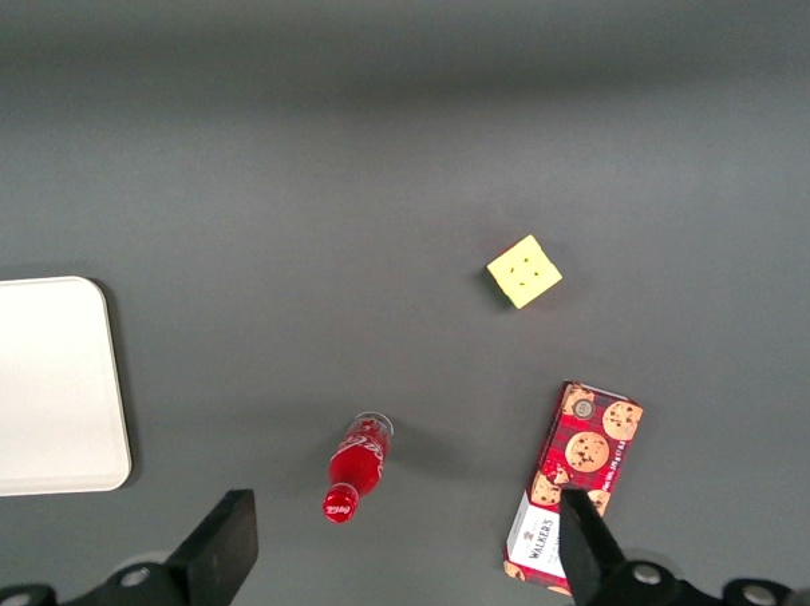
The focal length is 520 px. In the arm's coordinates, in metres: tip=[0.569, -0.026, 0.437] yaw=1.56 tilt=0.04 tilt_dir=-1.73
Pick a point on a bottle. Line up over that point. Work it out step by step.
Bottle: pixel (355, 471)
Spot straight below the gripper: (442, 319)
Offset right in the image ≈ -0.082 m
Offset up in the image ≈ -0.127 m
Image right, in the arm's axes = (cos(yaw), sin(yaw)) = (cos(1.56), sin(1.56)) = (0.011, 1.000)
Image up, in the arm's axes = (-sin(yaw), cos(yaw)) = (-1.000, 0.011)
Move = offset right * image right + offset up * image up = -0.082 * (0.011, 1.000) + (-0.127) * (-1.000, 0.011) = (0.126, -0.083) m
Goal = tip + move = (0.569, -0.026) + (0.126, -0.083) = (0.695, -0.109) m
Length of the move = sqrt(0.126^2 + (-0.083)^2) = 0.151 m
Lined up to begin with (within 0.02 m)? 0.151 >= 0.02, so no
